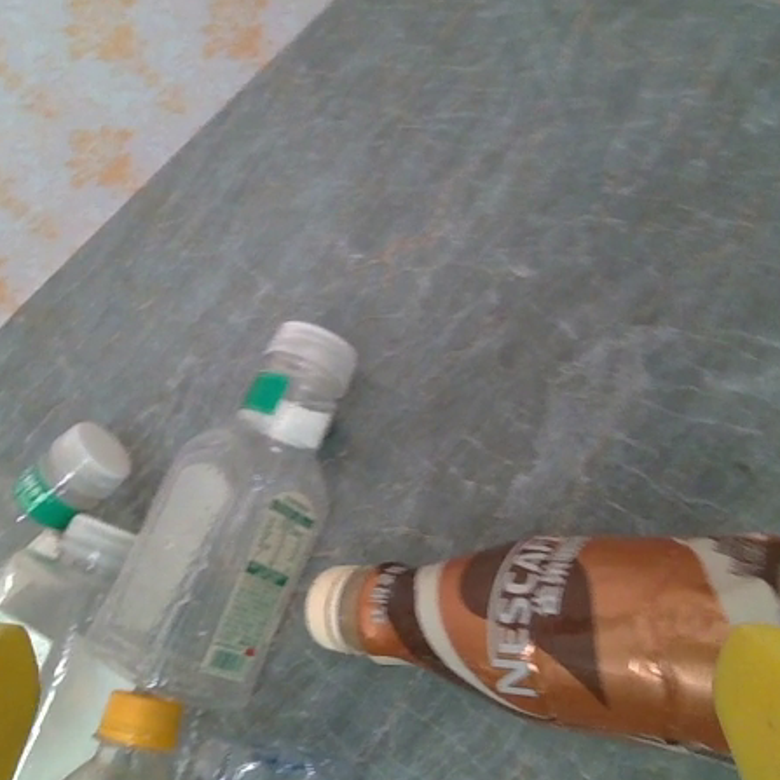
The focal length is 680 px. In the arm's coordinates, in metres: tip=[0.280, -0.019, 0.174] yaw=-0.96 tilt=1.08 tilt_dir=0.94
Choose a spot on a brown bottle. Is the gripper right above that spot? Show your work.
Brown bottle: pixel (576, 641)
Where the gripper would land: (600, 724)
Offset right in the picture ≈ 0.000 m
Offset up in the picture ≈ 0.019 m
Picture right, in the arm's axes = (cos(yaw), sin(yaw)) = (cos(-0.96), sin(-0.96)) = (0.574, -0.819)
Picture up, in the arm's axes = (-sin(yaw), cos(yaw)) = (0.819, 0.574)
Move = offset right × picture right + offset up × picture up = 0.000 × (0.574, -0.819) + 0.019 × (0.819, 0.574) = (0.016, 0.011) m
Target = tip + move = (0.280, -0.019) + (0.016, 0.011) = (0.296, -0.008) m
Distance to move = √(0.016² + 0.011²) = 0.019 m
Lined up (within 0.02 m)? 0.019 < 0.02, so yes
